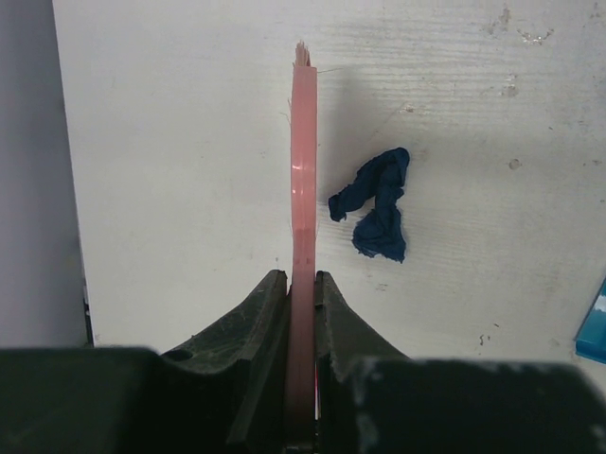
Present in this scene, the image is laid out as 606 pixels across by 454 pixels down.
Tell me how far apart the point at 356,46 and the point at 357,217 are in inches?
4.69

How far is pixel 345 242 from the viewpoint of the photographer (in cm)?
31.6

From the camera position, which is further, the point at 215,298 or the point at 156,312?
the point at 156,312

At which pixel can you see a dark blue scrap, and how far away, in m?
(381, 200), 0.293 m

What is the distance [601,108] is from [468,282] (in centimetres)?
13.9

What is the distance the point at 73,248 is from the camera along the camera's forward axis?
430mm

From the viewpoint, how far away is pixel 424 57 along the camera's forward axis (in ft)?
0.875

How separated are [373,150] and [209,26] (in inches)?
6.02

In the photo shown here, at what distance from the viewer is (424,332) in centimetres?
31.4

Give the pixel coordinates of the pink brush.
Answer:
(302, 170)

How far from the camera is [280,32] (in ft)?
0.956

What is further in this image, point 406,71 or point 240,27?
point 240,27

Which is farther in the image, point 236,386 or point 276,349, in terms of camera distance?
point 276,349

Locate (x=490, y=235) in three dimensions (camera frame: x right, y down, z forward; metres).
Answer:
(0.131, 0.006, 0.281)

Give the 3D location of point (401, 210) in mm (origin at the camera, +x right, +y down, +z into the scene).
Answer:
(71, -12, 297)

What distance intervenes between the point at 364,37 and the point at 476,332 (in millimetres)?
227

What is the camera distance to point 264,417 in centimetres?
7.3

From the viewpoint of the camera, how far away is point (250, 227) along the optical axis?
0.338 m

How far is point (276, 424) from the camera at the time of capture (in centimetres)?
9.0
